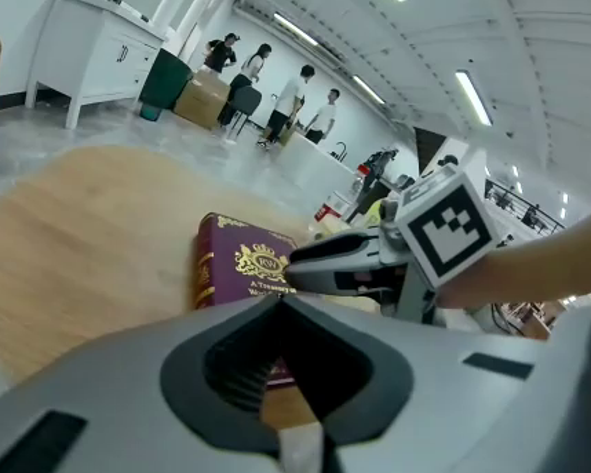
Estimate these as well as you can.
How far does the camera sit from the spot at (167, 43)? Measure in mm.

2059 mm

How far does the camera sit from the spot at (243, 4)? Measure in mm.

2879 mm

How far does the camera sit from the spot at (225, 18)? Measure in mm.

3000 mm

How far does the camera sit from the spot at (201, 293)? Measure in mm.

209 mm

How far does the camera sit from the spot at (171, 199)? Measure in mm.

320 mm

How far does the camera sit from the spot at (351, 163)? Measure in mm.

5066 mm

